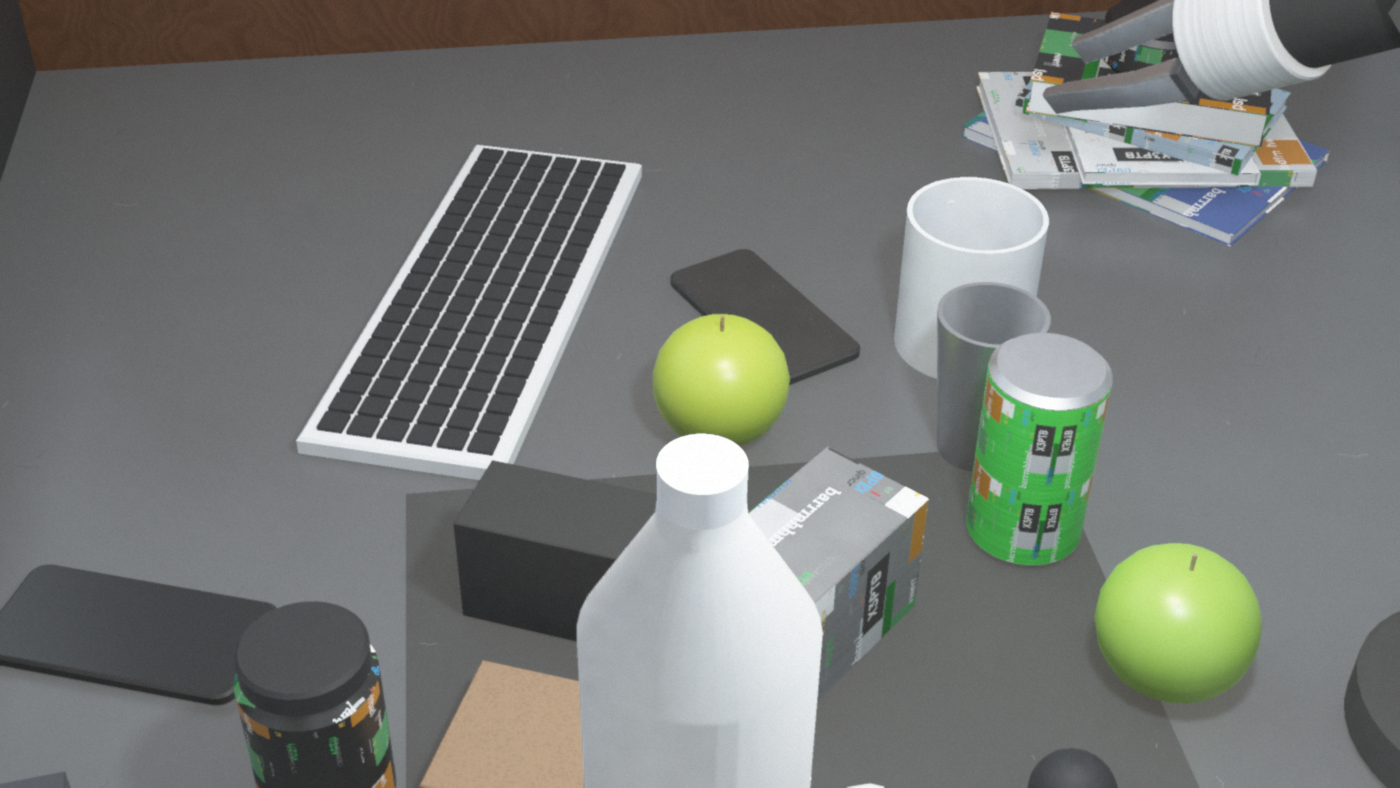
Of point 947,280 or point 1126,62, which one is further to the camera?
point 1126,62

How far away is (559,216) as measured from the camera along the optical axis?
122.7cm

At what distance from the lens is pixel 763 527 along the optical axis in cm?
88.1

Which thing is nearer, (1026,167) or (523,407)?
(523,407)

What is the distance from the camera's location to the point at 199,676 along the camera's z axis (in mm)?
894

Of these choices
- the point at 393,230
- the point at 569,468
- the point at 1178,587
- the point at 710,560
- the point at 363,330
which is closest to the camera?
the point at 710,560

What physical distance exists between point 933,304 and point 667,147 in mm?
337

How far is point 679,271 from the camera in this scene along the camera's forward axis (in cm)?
119.0

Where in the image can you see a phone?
(126, 633)

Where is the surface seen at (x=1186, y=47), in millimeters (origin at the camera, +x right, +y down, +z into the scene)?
(287, -204, 1012)

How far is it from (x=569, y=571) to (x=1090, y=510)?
323 mm

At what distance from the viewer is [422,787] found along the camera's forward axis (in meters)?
0.822

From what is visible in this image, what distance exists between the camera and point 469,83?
4.639 feet

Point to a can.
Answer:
(1037,448)

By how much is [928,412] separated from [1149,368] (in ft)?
0.515

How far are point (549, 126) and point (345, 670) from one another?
2.239 ft

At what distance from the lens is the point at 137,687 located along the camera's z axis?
892 millimetres

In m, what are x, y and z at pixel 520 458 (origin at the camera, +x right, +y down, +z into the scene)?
(-0.109, 0.039, 1.046)

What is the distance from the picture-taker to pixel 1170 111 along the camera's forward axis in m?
1.258
